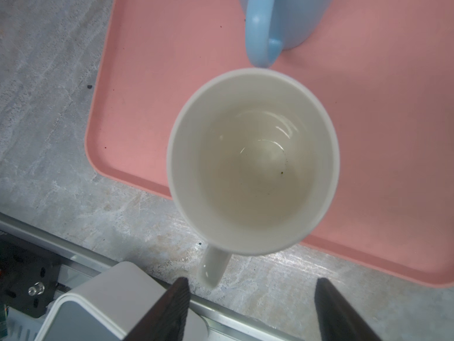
### Am I, at my fingertips, closer than 92 mm to the cream-white mug near [253, 162]?
No.

